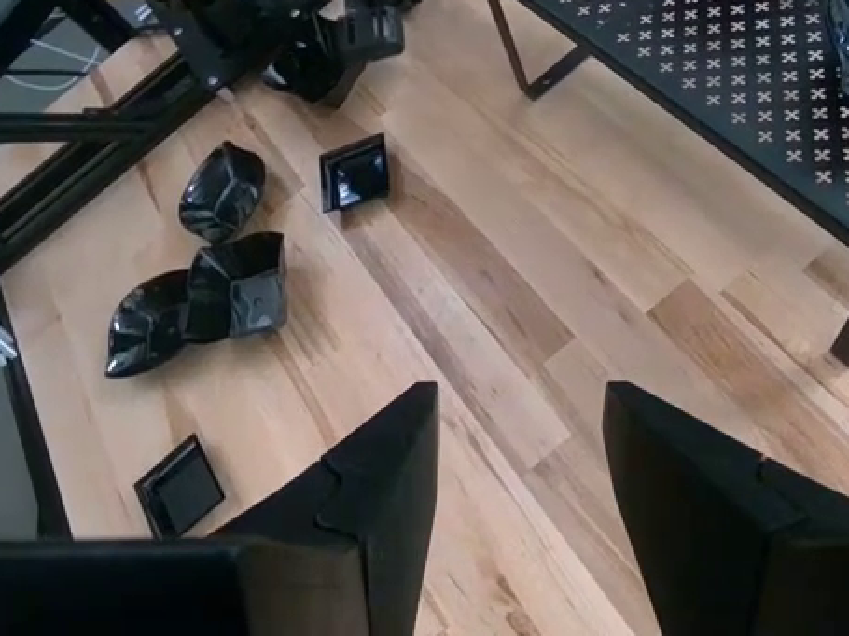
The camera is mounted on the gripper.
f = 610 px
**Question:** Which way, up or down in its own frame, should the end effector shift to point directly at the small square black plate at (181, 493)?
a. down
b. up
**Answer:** a.

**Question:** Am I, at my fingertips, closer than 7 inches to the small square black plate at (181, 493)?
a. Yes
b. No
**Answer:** b.

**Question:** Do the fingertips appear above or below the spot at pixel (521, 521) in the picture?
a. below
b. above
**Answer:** b.

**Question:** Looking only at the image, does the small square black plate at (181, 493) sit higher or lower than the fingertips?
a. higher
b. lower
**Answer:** b.

